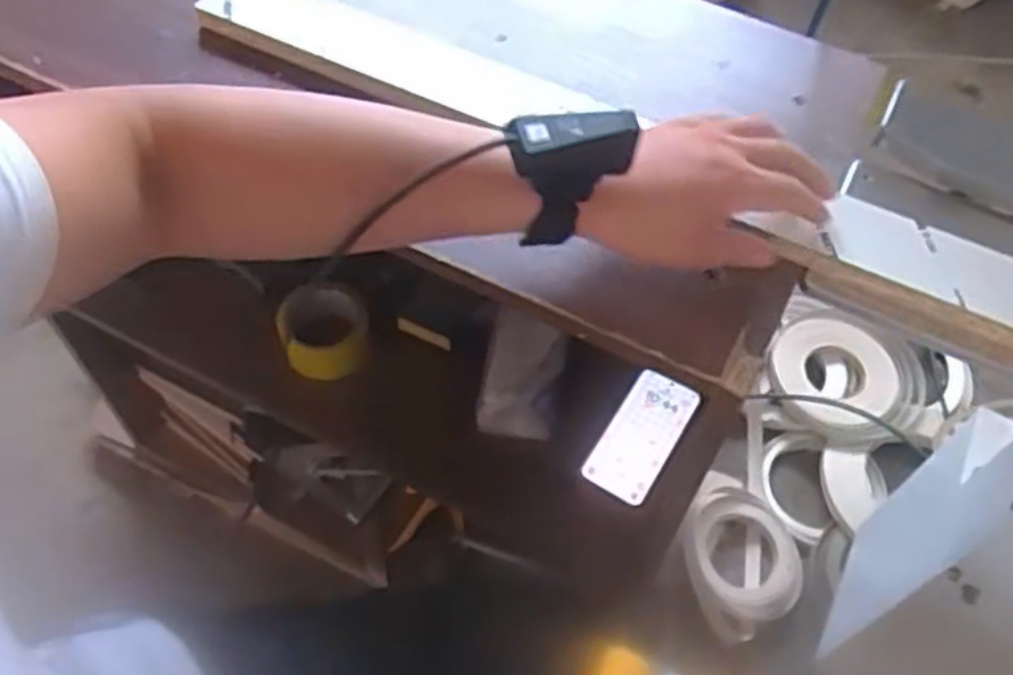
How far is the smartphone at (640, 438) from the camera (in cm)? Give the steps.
Opposite edges: (674, 380), (606, 493)
Actual size parallel to the image plane ≈ 14.3 cm
Size in the image = √((674 − 606)² + (493 − 380)²) = 132 px
Focal length ≈ 890 px
Distance from the camera = focal length × actual size ÷ size in the image = 890 × 14.3 ÷ 132 = 96.4 cm
